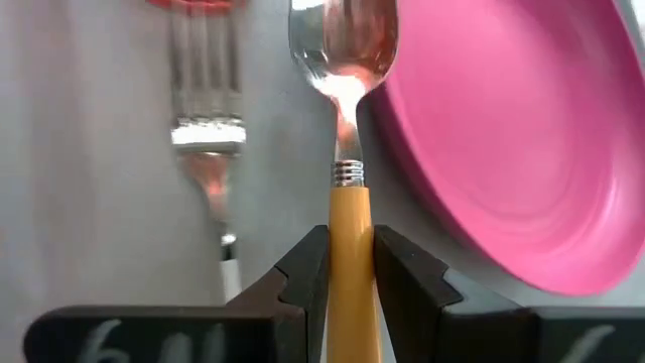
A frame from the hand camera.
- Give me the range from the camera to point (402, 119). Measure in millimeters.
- The depth is 130 millimeters.
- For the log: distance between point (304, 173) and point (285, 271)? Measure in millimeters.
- I get 80 millimeters.
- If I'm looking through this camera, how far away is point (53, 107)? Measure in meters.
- Estimated at 0.104 meters.
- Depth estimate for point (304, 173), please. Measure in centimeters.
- Its depth is about 14.7 centimeters.
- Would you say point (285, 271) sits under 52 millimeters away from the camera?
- no
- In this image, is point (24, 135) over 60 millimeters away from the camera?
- yes
